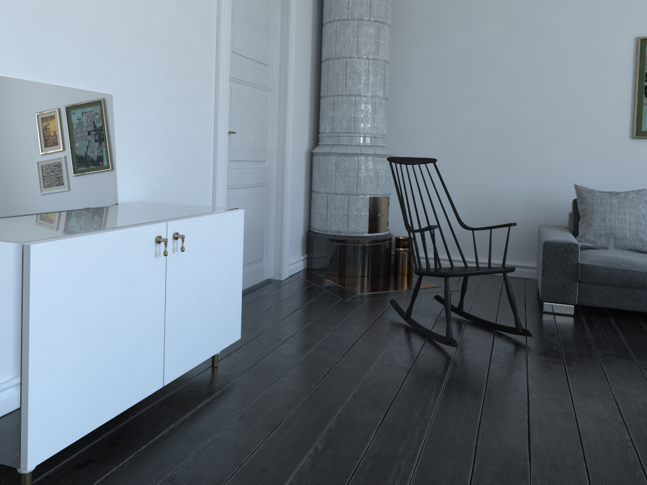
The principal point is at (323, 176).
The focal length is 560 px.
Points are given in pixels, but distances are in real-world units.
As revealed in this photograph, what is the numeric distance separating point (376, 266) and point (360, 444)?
2.79 metres

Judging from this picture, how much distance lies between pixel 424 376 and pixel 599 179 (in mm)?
2881

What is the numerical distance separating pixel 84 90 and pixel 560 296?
3086 mm

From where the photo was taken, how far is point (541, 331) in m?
3.27

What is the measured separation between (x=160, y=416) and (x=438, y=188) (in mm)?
3481

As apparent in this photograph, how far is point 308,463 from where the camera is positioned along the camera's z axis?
70.4 inches

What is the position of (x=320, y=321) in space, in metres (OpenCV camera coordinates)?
(-0.02, 0.87, 3.33)

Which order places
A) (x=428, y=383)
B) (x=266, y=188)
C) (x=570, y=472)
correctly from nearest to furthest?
1. (x=570, y=472)
2. (x=428, y=383)
3. (x=266, y=188)

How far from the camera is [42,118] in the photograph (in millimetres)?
2148

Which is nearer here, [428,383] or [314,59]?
[428,383]

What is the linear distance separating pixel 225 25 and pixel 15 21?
151 cm

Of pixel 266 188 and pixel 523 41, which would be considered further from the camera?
pixel 523 41

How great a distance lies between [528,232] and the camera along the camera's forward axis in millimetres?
4787

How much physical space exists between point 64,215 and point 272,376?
14.6 feet

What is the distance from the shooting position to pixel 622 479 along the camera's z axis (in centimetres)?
176

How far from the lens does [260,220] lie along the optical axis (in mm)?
4167

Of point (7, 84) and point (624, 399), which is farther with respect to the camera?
point (624, 399)

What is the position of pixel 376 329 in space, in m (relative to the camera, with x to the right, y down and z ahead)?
(0.31, 0.89, 3.21)

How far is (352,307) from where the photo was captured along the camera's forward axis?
3.66 metres

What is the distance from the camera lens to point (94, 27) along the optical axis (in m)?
2.42

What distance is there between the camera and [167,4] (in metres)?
2.90

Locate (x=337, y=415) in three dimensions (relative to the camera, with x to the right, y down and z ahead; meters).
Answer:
(0.05, 0.92, 2.13)

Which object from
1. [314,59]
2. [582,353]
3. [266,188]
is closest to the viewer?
[582,353]
